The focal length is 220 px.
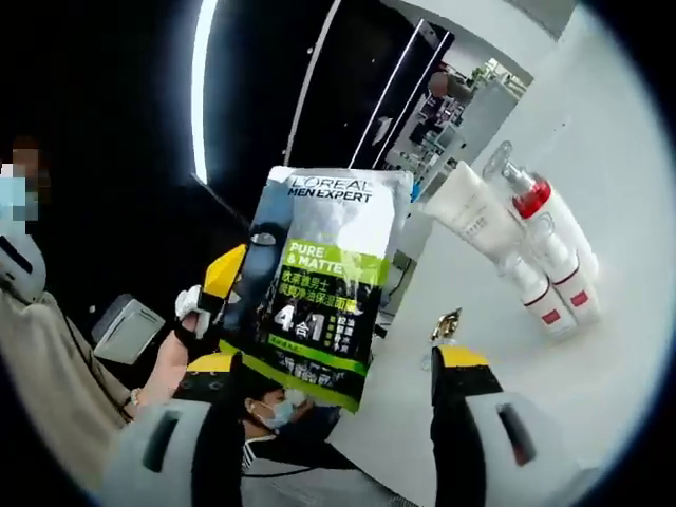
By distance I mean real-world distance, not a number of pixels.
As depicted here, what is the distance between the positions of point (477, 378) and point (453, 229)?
138 millimetres

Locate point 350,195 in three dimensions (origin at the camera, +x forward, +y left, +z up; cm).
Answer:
(14.5, -0.9, 3.8)

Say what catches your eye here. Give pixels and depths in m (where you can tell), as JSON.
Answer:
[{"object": "white table", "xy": [593, 370]}, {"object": "white tube", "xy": [470, 206], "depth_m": 0.158}, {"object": "masked person", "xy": [265, 409]}]

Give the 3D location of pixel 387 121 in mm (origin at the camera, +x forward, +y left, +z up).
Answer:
(4647, -1230, 3180)

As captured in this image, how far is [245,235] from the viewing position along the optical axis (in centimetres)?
56.8

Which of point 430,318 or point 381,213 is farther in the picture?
point 430,318

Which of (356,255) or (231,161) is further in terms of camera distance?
(231,161)

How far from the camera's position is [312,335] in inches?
4.89

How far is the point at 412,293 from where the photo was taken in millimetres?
668

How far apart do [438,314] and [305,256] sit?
1.256 feet

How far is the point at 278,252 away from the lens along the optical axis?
0.149 metres

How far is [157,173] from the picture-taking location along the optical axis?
4.885ft

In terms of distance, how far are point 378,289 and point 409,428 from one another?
277 mm

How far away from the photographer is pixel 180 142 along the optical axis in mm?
1486

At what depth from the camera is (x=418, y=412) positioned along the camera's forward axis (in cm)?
24.9

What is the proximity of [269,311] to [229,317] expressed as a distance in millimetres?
38

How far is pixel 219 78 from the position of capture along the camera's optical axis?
4.614 ft

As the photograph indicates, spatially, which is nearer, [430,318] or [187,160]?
[430,318]
